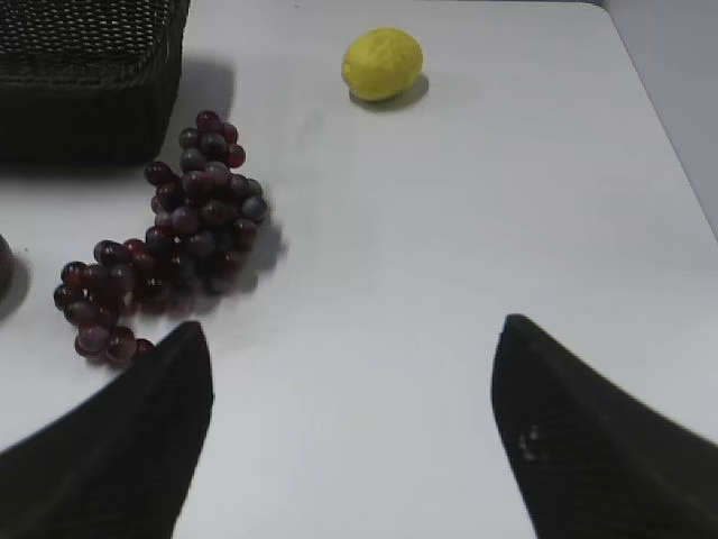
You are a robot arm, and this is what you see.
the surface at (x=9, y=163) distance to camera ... 0.484 m.
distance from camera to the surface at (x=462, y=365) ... 0.361 m.
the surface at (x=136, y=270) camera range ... 0.370 m.
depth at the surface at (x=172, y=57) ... 0.459 m.
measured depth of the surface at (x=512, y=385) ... 0.109 m.
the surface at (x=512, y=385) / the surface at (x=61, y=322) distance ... 0.371 m.
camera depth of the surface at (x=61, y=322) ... 0.391 m.
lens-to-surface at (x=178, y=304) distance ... 0.394 m.
